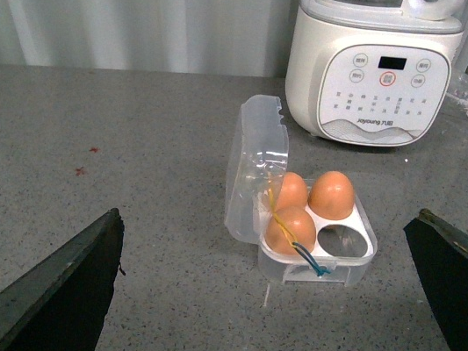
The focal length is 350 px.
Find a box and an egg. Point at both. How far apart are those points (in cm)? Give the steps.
Box: at (344, 250), depth ~ 29.0 cm
Egg: at (333, 196), depth ~ 30.8 cm
Offset in the image plane ~ 4.3 cm
Depth offset = 30.8 - 29.0 = 1.8 cm
Distance = sqrt(offset in the image plane**2 + depth offset**2) = sqrt(4.3**2 + 1.8**2) = 4.7 cm
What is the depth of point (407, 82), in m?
0.409
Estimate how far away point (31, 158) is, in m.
0.431
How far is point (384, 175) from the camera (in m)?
0.440
